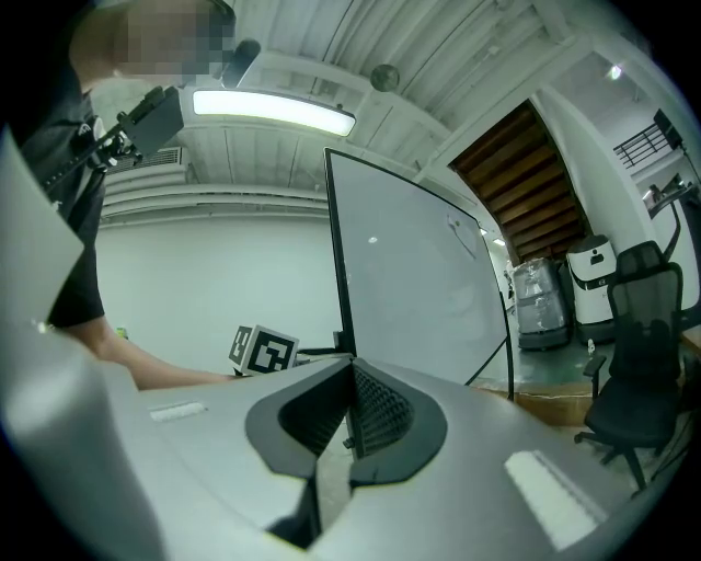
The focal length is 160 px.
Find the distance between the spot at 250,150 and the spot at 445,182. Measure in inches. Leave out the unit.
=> 93
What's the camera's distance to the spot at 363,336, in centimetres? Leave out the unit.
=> 36
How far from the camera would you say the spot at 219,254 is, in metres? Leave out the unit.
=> 1.63
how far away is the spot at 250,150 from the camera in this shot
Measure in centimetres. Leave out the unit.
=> 131
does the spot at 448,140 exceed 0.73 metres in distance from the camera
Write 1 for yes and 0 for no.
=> 1
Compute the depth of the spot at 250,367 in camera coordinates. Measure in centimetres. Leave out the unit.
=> 17
